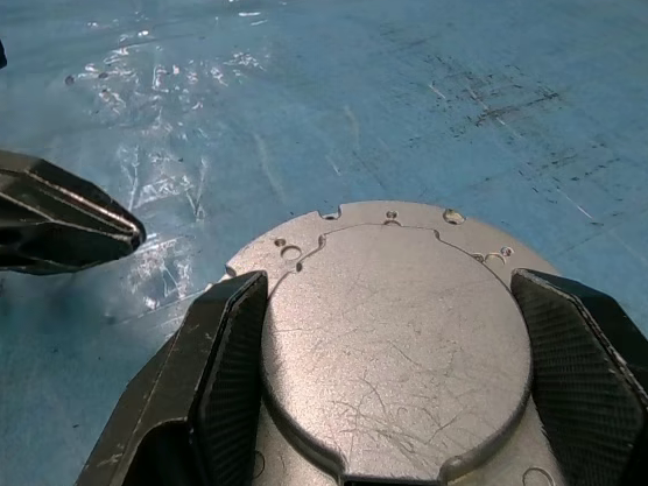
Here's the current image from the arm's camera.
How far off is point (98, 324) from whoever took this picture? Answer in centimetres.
~15 cm

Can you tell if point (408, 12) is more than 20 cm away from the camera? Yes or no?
yes

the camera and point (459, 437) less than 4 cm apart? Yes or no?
no

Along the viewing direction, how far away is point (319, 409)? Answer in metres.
~0.08 m

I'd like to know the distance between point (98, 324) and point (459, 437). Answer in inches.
~5 in

